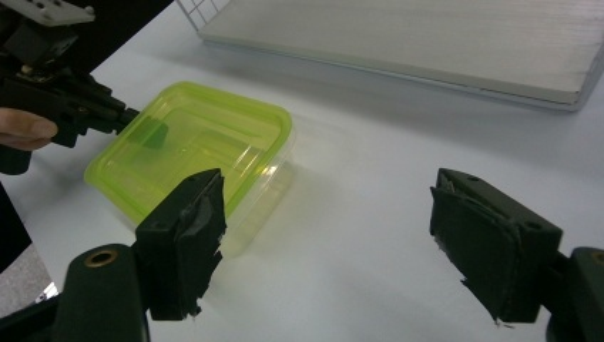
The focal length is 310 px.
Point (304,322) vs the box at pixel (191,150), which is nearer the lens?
point (304,322)

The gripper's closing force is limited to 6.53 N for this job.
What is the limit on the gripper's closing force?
6.53 N

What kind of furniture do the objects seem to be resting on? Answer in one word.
Table

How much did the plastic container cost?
The photo can't show what the container cost.

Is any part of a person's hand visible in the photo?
Yes, part of a finger can be seen at the left edge.

